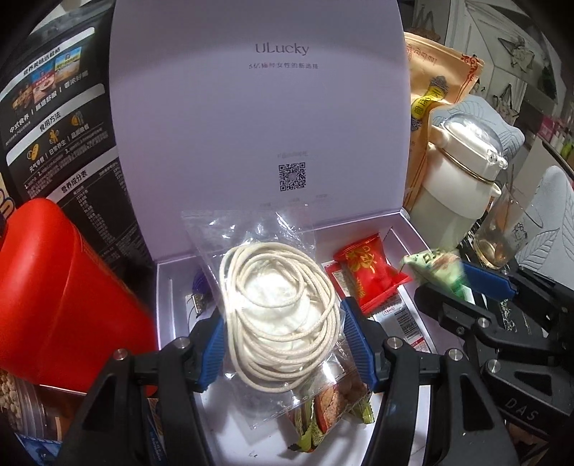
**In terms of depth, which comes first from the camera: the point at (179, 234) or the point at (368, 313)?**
The point at (179, 234), by the look of it.

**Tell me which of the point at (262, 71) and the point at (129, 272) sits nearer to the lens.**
Should be the point at (262, 71).

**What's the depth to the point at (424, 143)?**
Somewhere near 15.9 centimetres.

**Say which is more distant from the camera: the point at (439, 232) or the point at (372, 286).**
The point at (439, 232) is the more distant one.

